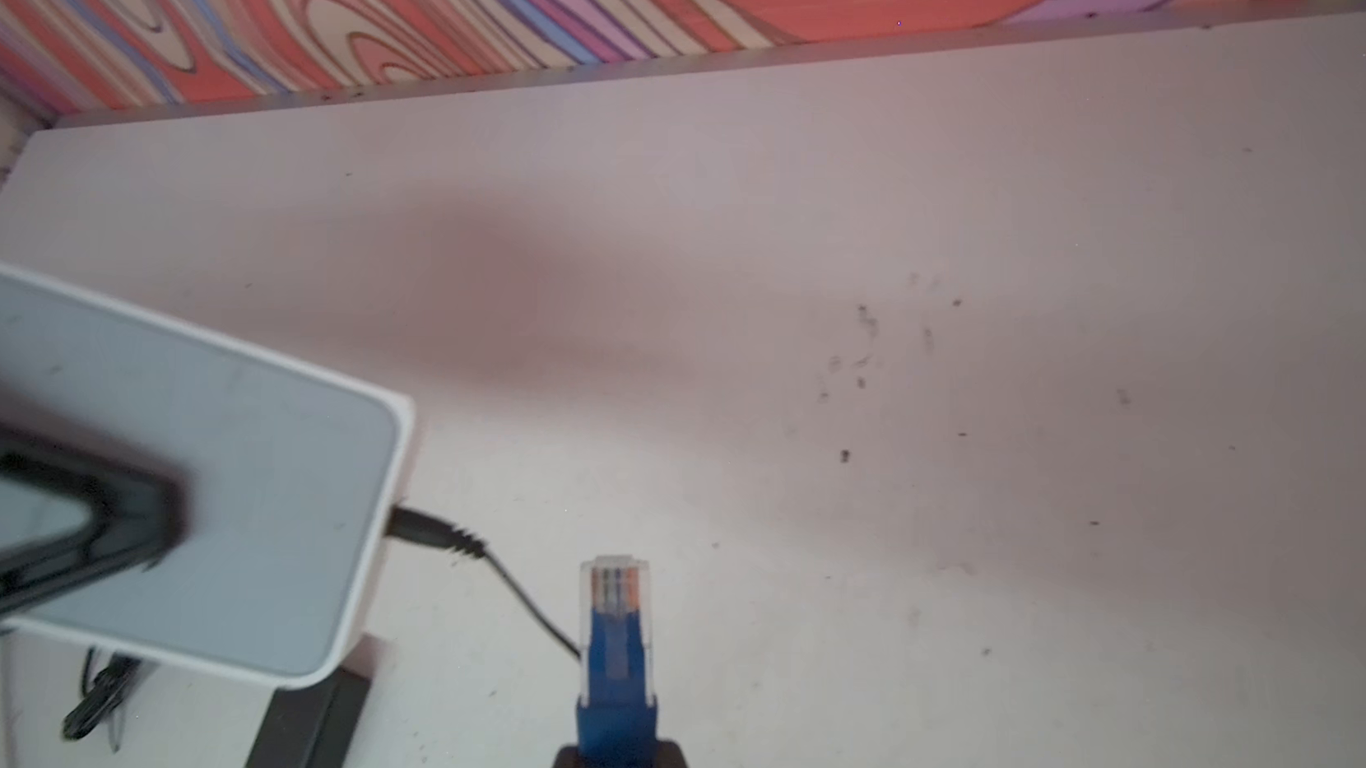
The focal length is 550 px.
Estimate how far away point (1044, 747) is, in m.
0.196
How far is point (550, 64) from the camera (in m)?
0.403
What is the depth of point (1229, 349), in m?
0.217
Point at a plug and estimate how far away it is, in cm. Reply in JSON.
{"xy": [310, 716], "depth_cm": 25.4}
